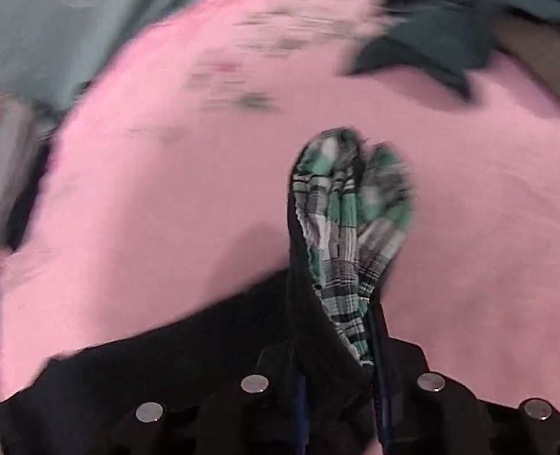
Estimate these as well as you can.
Input: Check whether the distance from the camera to the spot at pixel (94, 415) is below 0.16m. True or false?
Output: false
Input: The spot at pixel (293, 437) or the spot at pixel (182, 139), farther from camera?
Output: I'd go with the spot at pixel (182, 139).
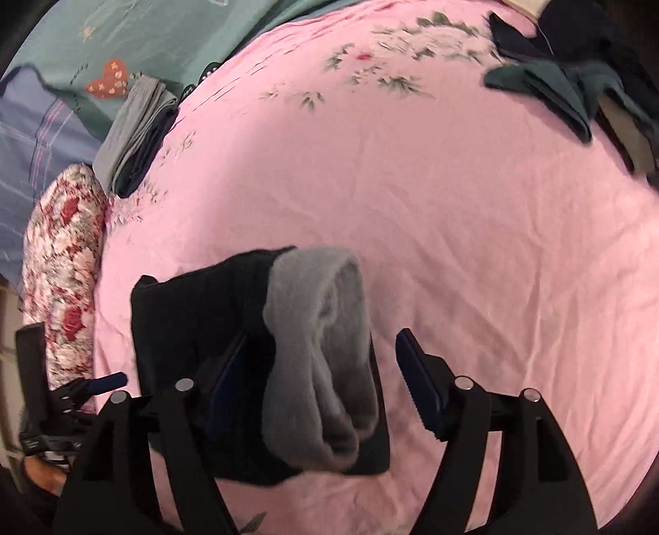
Input: Check whether the distance from the camera to the spot at pixel (492, 197) is below 0.06m. True or false?
Output: false
Input: The spot at pixel (462, 413) or the spot at pixel (210, 148), farther from camera?
Output: I'd go with the spot at pixel (210, 148).
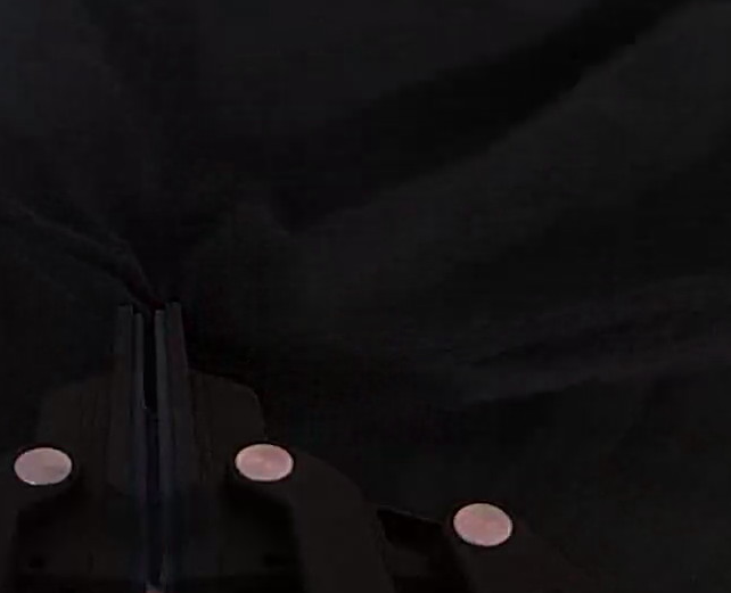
Input: Check whether the distance from the camera to the spot at pixel (711, 482) is below 0.07m. True or false?
Output: false
Input: The spot at pixel (220, 422) or the spot at pixel (678, 58), farther from camera?
Output: I'd go with the spot at pixel (678, 58).
